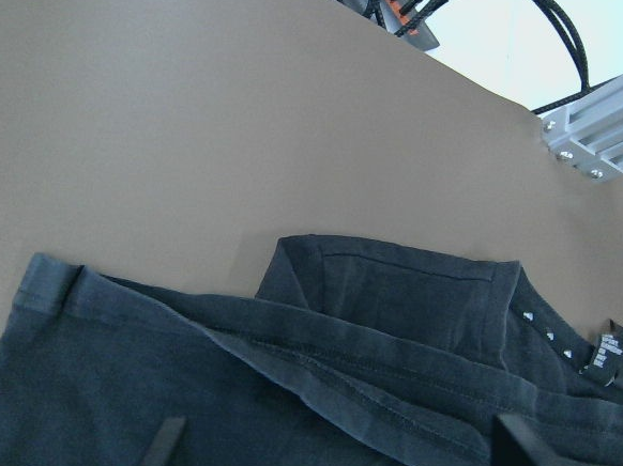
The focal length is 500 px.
<question>For this image, determine the depth of the spot at (x=29, y=424).</question>
<answer>I'd say 19.3 cm.</answer>
<question>Need to know the nearer one: the spot at (x=445, y=417) or the spot at (x=530, y=88).</question>
<answer>the spot at (x=445, y=417)</answer>
<question>Camera distance of the spot at (x=214, y=76)?</question>
<answer>28.5 cm.</answer>
<question>Say the depth of the spot at (x=465, y=324).</question>
<answer>About 30.1 cm from the camera.</answer>
<question>The spot at (x=459, y=102) — depth?</question>
<answer>The depth is 36.2 cm.</answer>
